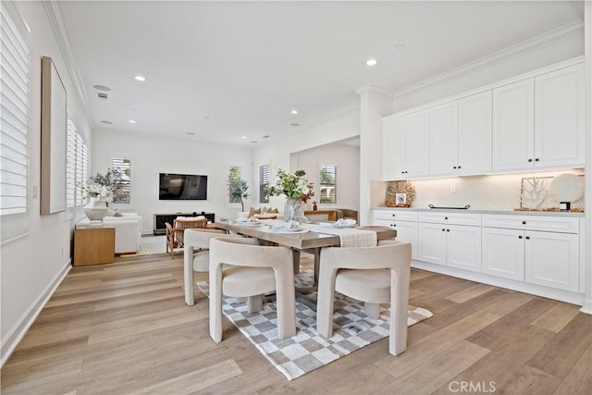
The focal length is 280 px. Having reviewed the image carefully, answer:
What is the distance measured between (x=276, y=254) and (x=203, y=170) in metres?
7.92

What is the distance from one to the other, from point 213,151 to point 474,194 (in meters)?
7.71

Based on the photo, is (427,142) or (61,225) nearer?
(61,225)

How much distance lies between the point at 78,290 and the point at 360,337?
313cm

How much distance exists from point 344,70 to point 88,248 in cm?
478

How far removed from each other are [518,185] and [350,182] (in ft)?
19.8

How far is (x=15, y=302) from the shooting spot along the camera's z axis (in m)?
2.00

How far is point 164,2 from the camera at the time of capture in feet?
8.77

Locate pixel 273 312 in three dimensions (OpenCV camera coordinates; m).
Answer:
(-0.21, 1.06, 2.59)

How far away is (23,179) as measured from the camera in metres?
2.08

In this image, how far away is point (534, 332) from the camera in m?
2.23

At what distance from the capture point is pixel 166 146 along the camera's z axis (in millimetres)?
8656

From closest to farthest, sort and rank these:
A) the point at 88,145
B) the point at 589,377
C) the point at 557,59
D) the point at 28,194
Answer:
the point at 589,377
the point at 28,194
the point at 557,59
the point at 88,145

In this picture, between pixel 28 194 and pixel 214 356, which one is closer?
pixel 214 356

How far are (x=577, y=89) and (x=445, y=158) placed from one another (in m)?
1.50

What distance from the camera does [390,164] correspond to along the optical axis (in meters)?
4.79

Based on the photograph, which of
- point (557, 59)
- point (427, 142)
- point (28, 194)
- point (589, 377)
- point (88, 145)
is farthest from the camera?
point (88, 145)

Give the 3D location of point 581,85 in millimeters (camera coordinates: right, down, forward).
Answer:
(2936, -1151, 2869)

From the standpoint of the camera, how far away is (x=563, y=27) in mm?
3080

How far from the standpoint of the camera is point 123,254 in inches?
199

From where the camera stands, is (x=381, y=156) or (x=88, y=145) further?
(x=88, y=145)

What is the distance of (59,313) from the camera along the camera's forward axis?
8.30 ft

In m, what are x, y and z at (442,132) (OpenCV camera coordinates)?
(2.15, -0.95, 4.10)
